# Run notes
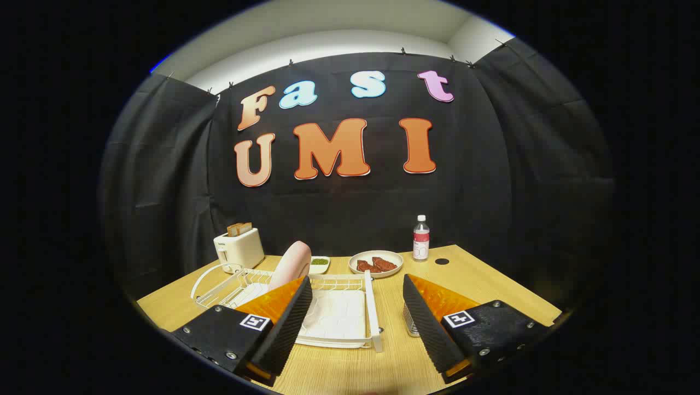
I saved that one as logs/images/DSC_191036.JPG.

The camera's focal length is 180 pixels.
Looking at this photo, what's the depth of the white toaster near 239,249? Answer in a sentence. I'd say 19.9 in.
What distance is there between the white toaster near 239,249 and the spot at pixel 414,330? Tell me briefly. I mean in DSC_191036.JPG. Approximately 22.8 in.
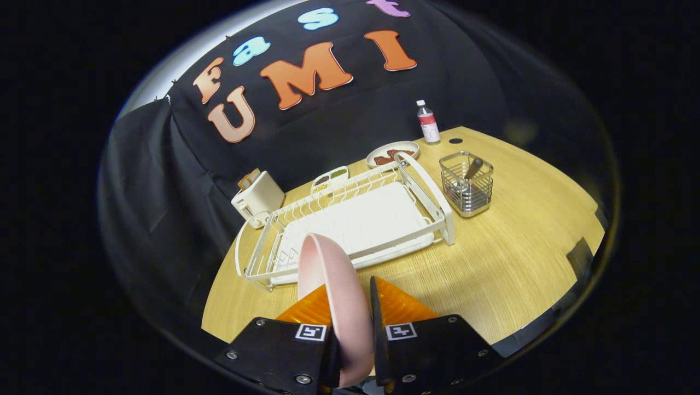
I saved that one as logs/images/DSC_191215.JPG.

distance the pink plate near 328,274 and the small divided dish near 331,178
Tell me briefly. Around 24.5 in, point to point.
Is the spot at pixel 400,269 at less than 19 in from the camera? Yep.
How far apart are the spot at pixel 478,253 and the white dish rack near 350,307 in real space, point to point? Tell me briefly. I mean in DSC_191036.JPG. Roughly 29.5 in in a straight line.
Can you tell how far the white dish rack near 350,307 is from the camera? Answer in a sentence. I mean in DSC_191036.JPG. That's 13.8 in.
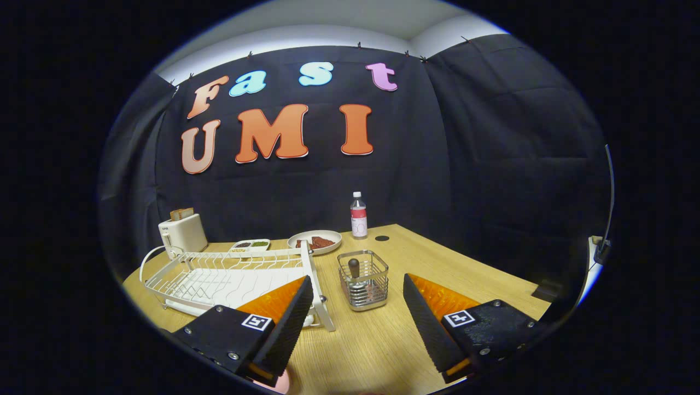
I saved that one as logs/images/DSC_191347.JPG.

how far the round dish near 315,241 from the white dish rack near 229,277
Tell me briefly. Straight line: 13.1 in.
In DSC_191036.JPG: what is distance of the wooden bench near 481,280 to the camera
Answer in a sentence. The depth is 15.1 in.
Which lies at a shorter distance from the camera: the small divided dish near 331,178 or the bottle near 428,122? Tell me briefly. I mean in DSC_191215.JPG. The bottle, I think.
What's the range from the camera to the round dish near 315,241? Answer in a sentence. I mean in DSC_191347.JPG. It's about 24.1 in away.
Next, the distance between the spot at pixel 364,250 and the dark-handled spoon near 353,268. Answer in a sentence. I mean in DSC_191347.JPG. The distance is about 2.7 in.
